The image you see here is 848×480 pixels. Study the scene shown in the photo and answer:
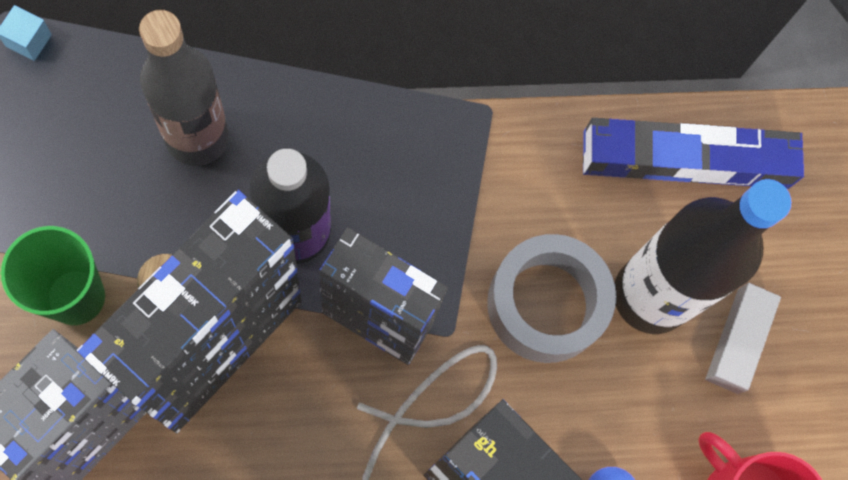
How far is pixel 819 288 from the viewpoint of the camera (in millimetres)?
1083

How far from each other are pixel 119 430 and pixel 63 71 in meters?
0.35

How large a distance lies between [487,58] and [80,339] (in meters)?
0.97

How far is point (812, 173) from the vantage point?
111.3 cm

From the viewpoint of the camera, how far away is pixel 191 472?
997mm

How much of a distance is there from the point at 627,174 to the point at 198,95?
0.41 m

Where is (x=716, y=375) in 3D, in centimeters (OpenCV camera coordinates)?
(26.3, 12.2, 102.3)

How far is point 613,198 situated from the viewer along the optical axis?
3.581 feet

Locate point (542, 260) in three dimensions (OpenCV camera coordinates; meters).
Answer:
(0.109, 0.019, 1.052)

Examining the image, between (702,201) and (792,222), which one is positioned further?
(792,222)

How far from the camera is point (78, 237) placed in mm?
937

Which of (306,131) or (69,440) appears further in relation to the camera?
(306,131)

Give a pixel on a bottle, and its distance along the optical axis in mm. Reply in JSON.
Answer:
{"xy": [698, 258], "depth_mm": 863}

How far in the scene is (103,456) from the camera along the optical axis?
0.99 m

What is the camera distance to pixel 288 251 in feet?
2.78

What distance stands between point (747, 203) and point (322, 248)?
41.3 cm

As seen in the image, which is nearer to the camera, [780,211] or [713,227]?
[780,211]

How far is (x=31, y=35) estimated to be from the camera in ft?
3.46
